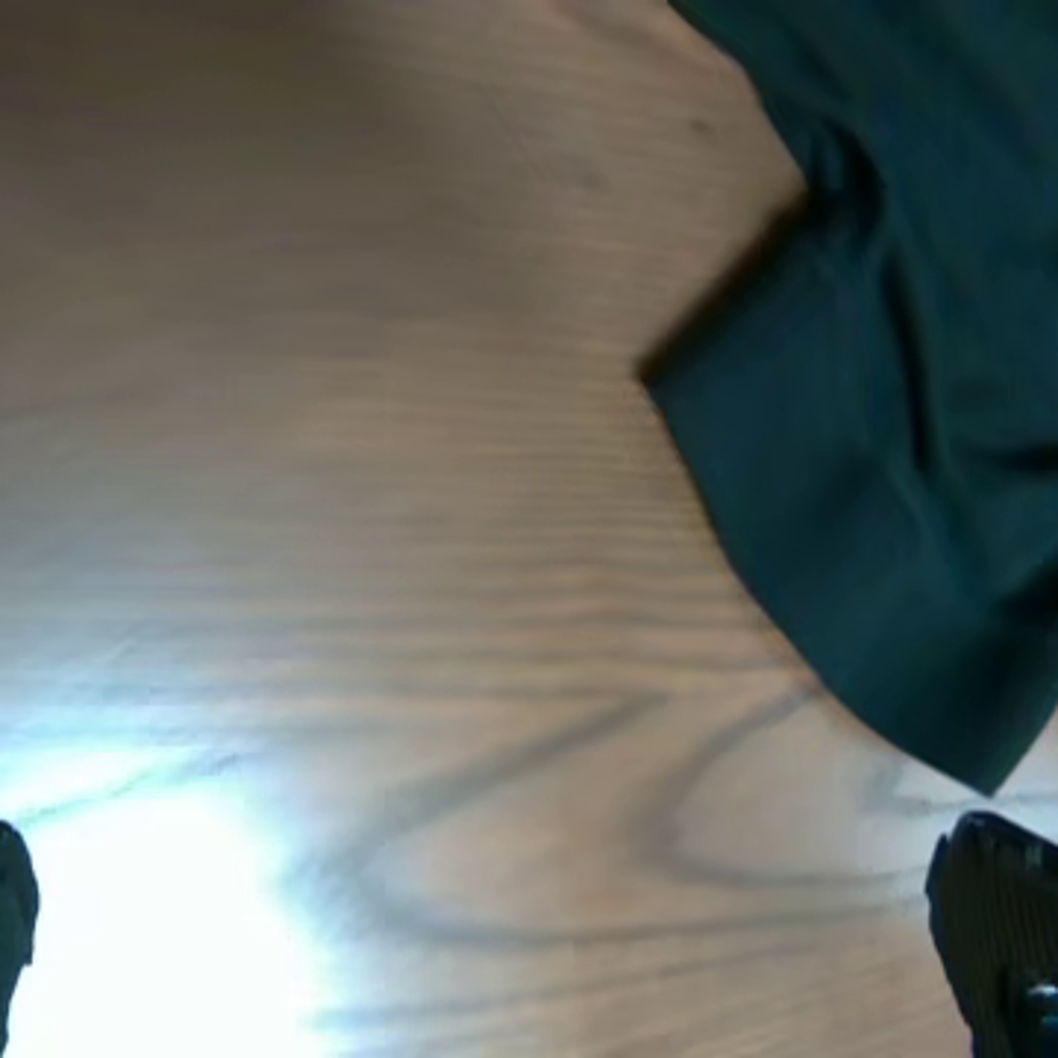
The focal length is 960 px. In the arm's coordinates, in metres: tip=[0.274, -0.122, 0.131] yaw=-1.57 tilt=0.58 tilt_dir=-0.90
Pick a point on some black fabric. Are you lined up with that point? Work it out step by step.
Black fabric: pixel (1038, 398)
Going straight down, the gripper lands at: (198, 613)
Error right in the picture ≈ 0.294 m
Error up in the picture ≈ 0.055 m
Picture right, in the arm's axes = (cos(yaw), sin(yaw)) = (cos(-1.57), sin(-1.57)) = (0.001, -1.000)
Picture up, in the arm's axes = (-sin(yaw), cos(yaw)) = (1.000, 0.001)
Move = error right × picture right + error up × picture up = 0.294 × (0.001, -1.000) + 0.055 × (1.000, 0.001) = (0.055, -0.294) m
Goal = tip + move = (0.274, -0.122) + (0.055, -0.294) = (0.329, -0.416) m
Length of the move = √(0.055² + (-0.294)²) = 0.299 m
Lined up (within 0.02 m)? 0.299 ≥ 0.02, so no
